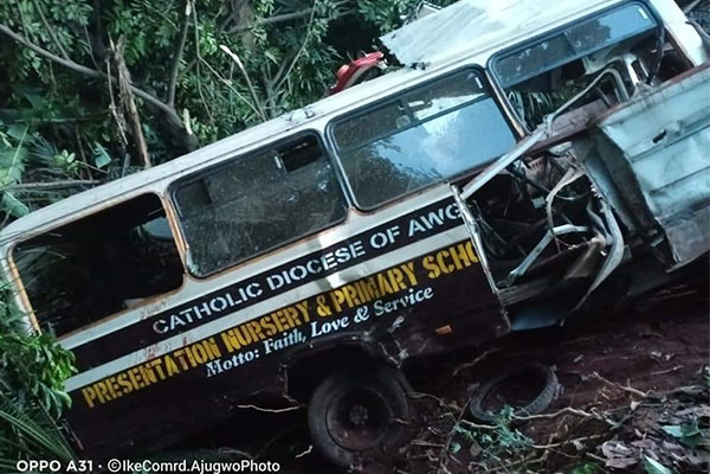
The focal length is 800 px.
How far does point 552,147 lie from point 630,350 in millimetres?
1366

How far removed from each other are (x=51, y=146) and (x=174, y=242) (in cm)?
273

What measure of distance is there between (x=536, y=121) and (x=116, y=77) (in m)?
3.78

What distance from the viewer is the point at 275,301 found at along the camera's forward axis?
15.3 ft

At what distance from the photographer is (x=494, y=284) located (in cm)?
455

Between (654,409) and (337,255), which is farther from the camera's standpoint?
(337,255)

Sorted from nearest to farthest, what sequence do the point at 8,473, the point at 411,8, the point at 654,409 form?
the point at 654,409 → the point at 8,473 → the point at 411,8

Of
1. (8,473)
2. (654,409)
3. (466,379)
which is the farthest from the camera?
(466,379)

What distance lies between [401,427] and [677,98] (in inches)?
97.0

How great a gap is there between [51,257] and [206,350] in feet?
4.27

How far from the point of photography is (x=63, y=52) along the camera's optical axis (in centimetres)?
696

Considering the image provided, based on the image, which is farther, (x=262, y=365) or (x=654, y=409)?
(x=262, y=365)

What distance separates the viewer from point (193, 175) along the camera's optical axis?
4812 mm

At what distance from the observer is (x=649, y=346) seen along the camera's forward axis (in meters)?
4.82

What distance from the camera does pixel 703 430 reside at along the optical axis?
3.15m

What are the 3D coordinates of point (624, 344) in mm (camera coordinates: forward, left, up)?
(4961, -1673, -665)

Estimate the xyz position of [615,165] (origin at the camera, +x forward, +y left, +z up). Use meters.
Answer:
(4.39, -1.43, 0.39)

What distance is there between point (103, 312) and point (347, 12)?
519cm

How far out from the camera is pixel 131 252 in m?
5.55

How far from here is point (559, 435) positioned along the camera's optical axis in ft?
13.3

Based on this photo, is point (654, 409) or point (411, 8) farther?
point (411, 8)

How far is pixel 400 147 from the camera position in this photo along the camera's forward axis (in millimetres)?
4648

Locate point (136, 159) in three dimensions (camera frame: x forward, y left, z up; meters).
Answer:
(7.21, 1.97, 0.70)
